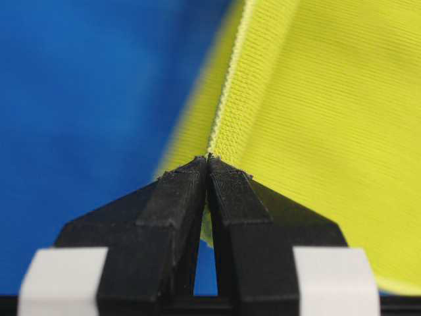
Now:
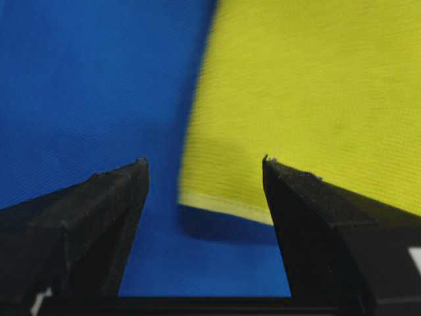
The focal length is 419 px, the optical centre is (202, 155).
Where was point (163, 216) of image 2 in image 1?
hidden
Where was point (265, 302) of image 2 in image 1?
on the gripper
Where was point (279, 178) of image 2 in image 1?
on the gripper
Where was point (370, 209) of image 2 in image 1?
on the gripper
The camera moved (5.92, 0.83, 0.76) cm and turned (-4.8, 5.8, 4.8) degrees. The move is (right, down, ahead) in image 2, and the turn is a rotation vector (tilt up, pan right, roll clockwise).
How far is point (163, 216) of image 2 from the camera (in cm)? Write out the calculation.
Same point in image 1: hidden, so can't triangulate
Depth ≈ 16.8 cm
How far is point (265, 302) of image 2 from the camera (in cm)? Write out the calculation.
Same point in image 1: it moves with the camera, so can't triangulate
Depth ≈ 7.2 cm
